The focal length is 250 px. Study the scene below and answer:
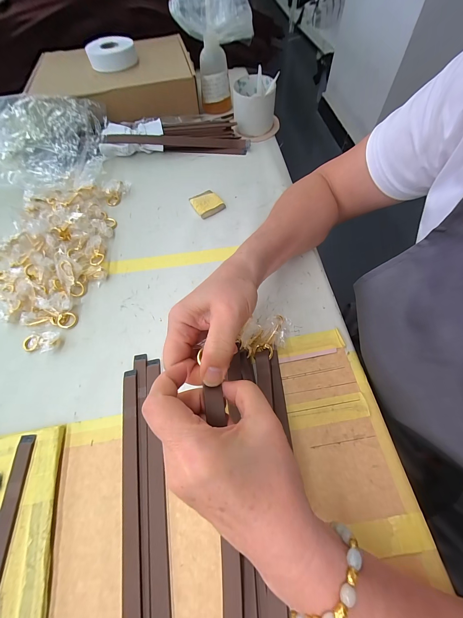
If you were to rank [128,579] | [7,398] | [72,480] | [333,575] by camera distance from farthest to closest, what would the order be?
[7,398]
[72,480]
[128,579]
[333,575]

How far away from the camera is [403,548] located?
20.6 centimetres

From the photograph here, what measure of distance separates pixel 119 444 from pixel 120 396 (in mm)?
49

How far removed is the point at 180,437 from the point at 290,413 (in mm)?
154

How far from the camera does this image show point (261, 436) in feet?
0.537

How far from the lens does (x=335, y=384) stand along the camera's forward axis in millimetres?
273

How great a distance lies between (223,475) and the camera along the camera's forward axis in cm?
13.9

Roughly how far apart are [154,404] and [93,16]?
94.6 centimetres

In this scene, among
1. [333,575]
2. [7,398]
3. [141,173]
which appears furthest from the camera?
[141,173]

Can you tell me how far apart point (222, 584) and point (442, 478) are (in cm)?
28.5

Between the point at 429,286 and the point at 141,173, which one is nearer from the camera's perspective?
the point at 429,286

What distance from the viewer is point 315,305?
32.3cm

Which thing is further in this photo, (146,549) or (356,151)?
(356,151)

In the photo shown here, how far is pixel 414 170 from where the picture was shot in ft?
0.798

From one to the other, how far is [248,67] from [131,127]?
0.454m

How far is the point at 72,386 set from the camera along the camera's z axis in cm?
29.4

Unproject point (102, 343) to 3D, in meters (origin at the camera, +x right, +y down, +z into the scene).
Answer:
(-0.163, 0.044, 0.319)

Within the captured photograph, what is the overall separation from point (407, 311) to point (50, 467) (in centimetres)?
38.3

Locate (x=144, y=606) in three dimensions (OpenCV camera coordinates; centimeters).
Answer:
(-7.0, 24.2, 20.4)

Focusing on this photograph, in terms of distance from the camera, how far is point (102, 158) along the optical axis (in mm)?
474

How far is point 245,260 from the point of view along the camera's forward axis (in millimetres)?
246

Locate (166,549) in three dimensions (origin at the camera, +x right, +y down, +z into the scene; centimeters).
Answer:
(-5.7, 21.0, 21.9)

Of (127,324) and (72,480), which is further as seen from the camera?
(127,324)
